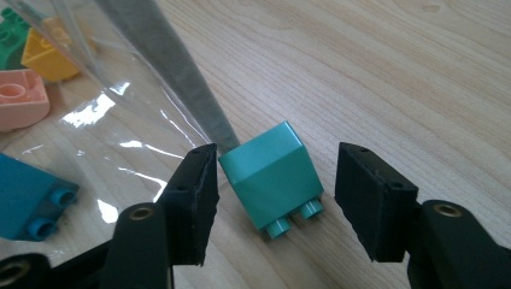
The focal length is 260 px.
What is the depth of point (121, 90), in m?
0.164
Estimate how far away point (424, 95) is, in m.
0.134
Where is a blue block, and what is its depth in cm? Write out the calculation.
Pixel: (27, 195)
Edges: (39, 169), (39, 241)
Apparent span = 241 - 169 = 72 px
Physical span ≈ 3.4 cm
Distance = focal length * physical span / apparent span = 260 * 3.4 / 72 = 12.3 cm
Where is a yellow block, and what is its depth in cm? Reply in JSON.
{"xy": [48, 51], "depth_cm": 15.5}
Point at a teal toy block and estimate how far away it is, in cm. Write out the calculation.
Pixel: (271, 171)
Edges: (252, 139), (293, 210)
Apparent span = sqrt((293 - 252)^2 + (210 - 139)^2) = 82 px
Physical span ≈ 3.3 cm
Distance = focal length * physical span / apparent span = 260 * 3.3 / 82 = 10.5 cm
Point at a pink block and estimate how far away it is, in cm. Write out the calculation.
Pixel: (21, 99)
Edges: (25, 69), (25, 127)
Apparent span = 127 - 69 = 58 px
Physical span ≈ 3.6 cm
Distance = focal length * physical span / apparent span = 260 * 3.6 / 58 = 16.1 cm
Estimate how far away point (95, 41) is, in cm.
18.6
